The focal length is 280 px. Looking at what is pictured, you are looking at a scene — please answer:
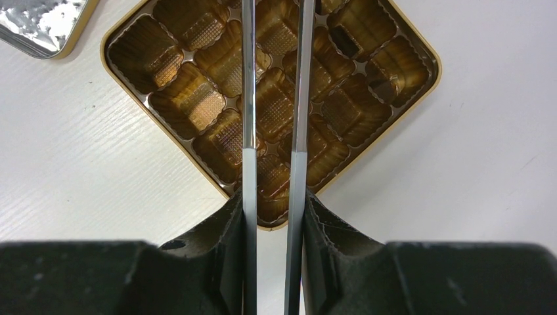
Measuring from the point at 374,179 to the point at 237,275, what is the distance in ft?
0.669

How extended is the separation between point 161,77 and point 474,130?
288 mm

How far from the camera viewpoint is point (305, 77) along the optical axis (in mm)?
107

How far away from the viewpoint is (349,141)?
0.227 metres

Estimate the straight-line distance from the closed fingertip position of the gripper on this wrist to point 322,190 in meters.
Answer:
0.065

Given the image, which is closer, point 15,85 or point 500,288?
point 500,288

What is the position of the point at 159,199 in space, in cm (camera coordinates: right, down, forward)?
(-10.5, 3.7, 25.5)

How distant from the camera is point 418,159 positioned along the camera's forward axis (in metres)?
0.264

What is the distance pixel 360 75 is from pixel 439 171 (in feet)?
0.440

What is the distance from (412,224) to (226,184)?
182 millimetres

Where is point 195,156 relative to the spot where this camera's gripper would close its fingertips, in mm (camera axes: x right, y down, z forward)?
(-55, -18, 48)

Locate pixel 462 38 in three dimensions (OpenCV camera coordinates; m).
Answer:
(0.171, -0.110, 0.258)

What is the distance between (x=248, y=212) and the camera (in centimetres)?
10.9

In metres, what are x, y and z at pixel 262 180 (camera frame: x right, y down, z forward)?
(-0.013, 0.019, 0.244)

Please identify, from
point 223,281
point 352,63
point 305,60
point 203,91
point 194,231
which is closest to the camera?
point 223,281

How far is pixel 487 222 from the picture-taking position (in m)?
0.272

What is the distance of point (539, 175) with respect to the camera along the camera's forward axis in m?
0.271

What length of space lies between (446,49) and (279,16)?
15.7 cm

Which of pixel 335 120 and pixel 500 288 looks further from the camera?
pixel 335 120

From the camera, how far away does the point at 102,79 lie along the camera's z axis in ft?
0.804

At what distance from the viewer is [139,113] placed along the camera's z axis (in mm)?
249

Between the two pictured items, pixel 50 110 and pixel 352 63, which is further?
pixel 50 110

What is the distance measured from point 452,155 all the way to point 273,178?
0.171 meters

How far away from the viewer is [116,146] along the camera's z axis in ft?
0.819

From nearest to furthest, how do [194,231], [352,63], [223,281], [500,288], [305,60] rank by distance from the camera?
[500,288]
[223,281]
[194,231]
[305,60]
[352,63]

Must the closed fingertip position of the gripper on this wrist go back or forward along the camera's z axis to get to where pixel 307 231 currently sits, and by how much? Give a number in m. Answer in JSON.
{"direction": "back", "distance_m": 0.053}

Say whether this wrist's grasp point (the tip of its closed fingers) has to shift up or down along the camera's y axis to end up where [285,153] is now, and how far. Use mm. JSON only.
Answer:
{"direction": "up", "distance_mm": 21}
